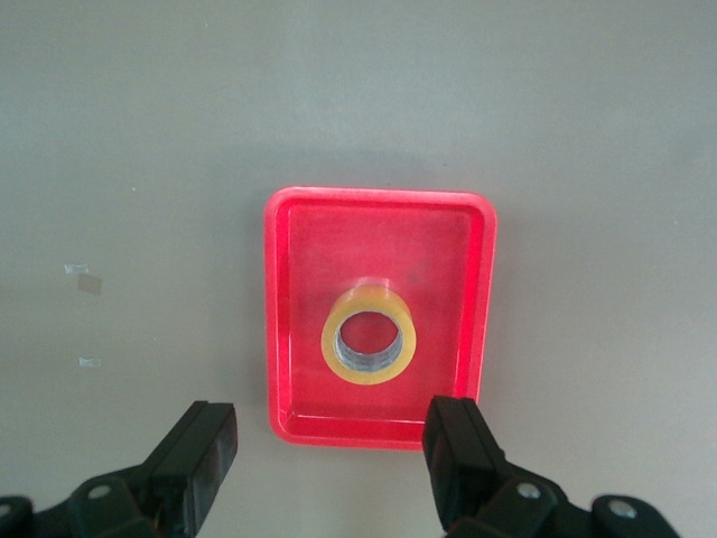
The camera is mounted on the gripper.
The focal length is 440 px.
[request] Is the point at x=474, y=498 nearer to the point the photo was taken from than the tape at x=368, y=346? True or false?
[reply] true
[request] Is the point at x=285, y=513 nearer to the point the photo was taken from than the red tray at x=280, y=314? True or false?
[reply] false
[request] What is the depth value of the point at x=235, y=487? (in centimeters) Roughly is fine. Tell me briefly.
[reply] Relative to the camera, the point at x=235, y=487 sits at a depth of 62 centimeters.
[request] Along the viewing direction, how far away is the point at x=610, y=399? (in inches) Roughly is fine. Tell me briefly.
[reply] The point at x=610, y=399 is at a depth of 22 inches.
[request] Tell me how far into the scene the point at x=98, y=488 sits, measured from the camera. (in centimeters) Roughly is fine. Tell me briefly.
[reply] Seen from the camera, the point at x=98, y=488 lies at a depth of 11 centimeters.
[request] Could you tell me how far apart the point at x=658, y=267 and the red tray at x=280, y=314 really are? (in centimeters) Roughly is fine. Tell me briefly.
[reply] The 3D distance between the point at x=658, y=267 and the red tray at x=280, y=314 comes to 47 centimeters.
